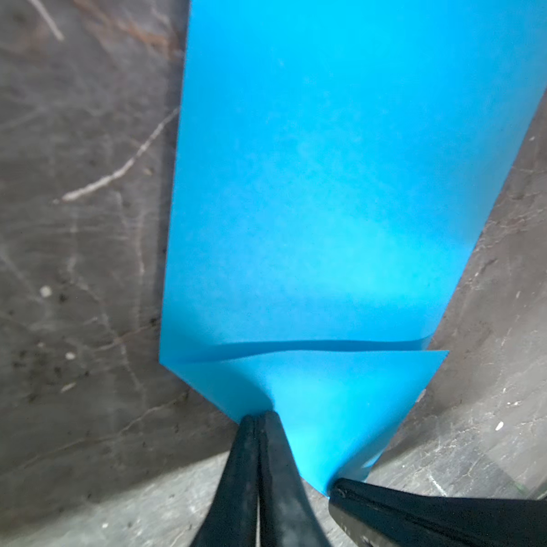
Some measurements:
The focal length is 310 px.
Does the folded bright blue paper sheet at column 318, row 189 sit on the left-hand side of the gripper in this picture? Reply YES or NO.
NO.
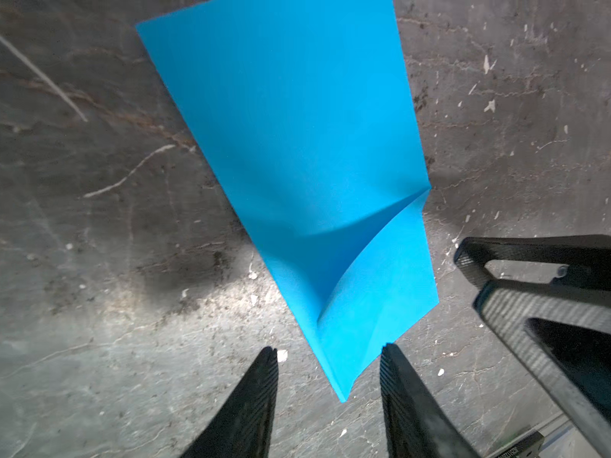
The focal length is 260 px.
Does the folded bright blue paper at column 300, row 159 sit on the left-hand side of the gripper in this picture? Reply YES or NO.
YES.
